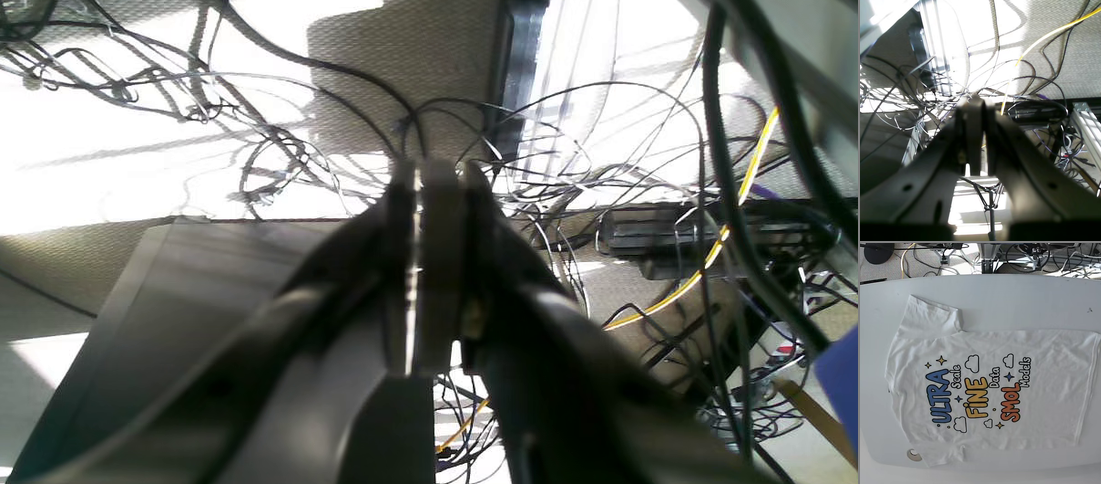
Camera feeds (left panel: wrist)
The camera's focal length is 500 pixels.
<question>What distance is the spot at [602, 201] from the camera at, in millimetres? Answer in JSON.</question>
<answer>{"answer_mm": 786}</answer>
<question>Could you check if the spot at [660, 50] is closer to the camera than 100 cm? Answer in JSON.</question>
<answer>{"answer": true}</answer>
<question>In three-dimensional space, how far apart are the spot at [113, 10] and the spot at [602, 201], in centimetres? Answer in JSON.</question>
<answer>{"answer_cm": 72}</answer>
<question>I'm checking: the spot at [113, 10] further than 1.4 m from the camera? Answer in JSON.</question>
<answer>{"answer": false}</answer>
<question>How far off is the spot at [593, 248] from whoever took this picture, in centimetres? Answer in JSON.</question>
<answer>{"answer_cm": 86}</answer>
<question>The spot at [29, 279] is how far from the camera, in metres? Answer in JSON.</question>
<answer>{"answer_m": 0.94}</answer>
